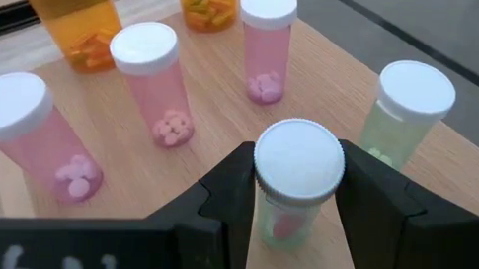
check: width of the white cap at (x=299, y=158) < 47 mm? yes
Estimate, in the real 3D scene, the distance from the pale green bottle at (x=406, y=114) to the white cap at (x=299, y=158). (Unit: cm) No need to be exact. My estimate is 5 cm.
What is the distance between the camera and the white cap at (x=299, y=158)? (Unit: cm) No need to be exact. The white cap at (x=299, y=158) sits about 9 cm away.
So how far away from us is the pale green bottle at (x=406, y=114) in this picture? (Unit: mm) 109 mm or so.
